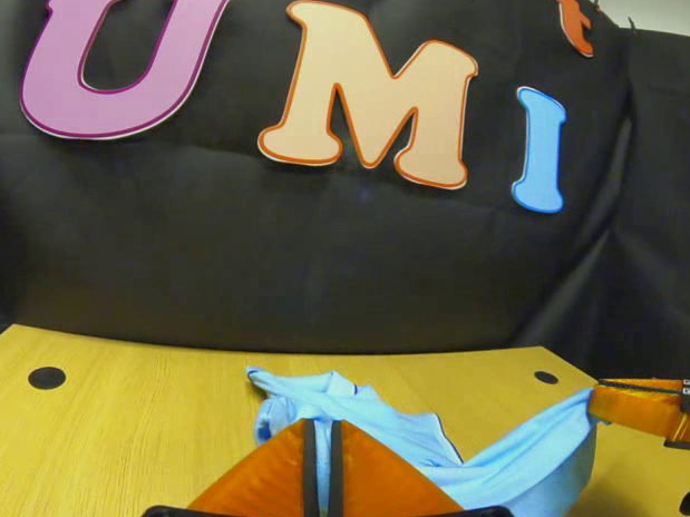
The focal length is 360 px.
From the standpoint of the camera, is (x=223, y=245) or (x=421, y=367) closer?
(x=223, y=245)

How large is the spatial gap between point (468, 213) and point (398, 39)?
1.126ft

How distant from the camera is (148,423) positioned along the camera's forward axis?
0.991 feet

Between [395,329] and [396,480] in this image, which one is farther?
[395,329]

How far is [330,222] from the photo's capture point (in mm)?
496

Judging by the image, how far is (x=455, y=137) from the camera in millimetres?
518

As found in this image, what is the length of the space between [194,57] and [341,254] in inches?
14.65

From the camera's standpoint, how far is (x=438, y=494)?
0.271 ft

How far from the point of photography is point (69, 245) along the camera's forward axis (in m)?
0.378

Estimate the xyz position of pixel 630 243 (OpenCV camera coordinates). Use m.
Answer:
(0.719, -0.056, 0.686)

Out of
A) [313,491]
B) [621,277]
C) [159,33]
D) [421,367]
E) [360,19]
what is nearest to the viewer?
[313,491]

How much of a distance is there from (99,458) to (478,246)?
633mm

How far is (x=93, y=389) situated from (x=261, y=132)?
430 millimetres

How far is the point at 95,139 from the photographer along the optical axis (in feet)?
1.129

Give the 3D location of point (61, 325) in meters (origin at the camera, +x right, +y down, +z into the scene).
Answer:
(-0.430, 0.110, 0.408)

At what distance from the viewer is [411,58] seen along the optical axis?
0.466 m

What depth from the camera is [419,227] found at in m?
0.545
